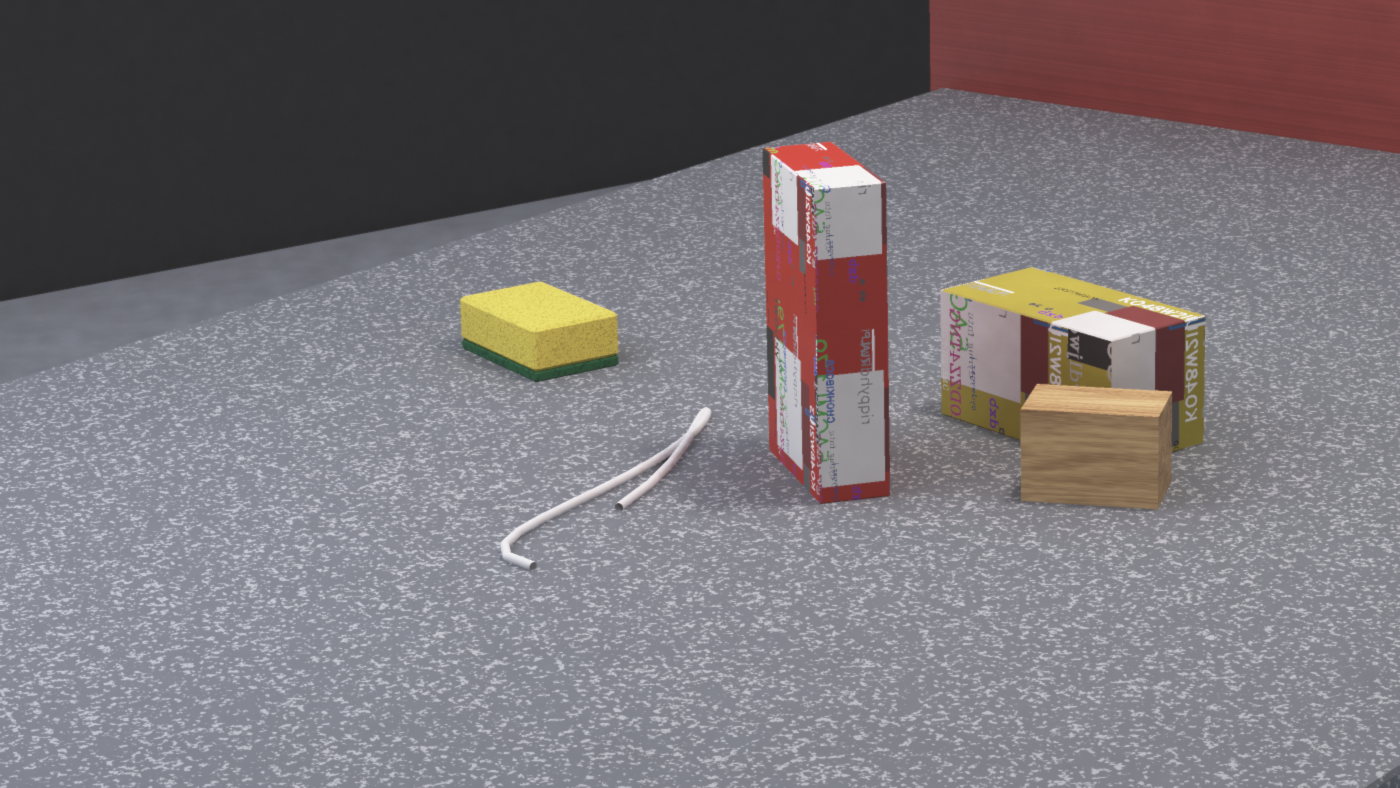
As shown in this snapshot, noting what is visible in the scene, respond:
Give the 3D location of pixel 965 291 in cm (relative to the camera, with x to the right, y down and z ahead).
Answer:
(14.7, -5.7, 204.0)

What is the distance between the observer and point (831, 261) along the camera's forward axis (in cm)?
188.9

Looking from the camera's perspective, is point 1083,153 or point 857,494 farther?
point 1083,153

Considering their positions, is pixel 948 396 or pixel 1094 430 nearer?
pixel 1094 430

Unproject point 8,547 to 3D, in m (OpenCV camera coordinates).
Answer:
(-0.355, 0.079, 1.896)

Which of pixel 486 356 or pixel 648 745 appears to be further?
pixel 486 356

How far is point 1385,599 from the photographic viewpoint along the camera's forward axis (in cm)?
176.9

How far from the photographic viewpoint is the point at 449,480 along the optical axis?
1.980 m

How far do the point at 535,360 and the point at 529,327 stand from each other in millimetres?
19

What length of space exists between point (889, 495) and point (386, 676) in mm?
341

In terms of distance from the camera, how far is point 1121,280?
7.619 ft

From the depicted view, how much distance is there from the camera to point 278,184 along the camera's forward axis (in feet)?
17.988

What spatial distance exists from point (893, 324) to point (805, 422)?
31.8 centimetres

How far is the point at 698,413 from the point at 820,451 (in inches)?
6.46

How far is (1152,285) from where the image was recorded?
2.309m

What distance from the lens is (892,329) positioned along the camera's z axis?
223.2cm

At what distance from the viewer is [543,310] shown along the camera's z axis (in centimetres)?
217.4
